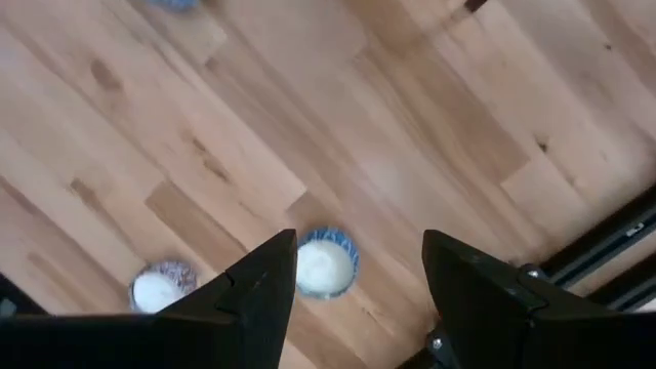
1. How should I move — left/right, up/down — so the gripper aims at the small blue-and-white patterned candle cup @ (329, 256)?
Depth aside, aligning with the small blue-and-white patterned candle cup @ (329, 256) needs a move of 2cm to the left and 11cm down.
2. how far ahead along the gripper direction is the small blue-and-white patterned candle cup @ (329, 256)
For the fingertips to be even with the small blue-and-white patterned candle cup @ (329, 256), the arm must advance 16cm.
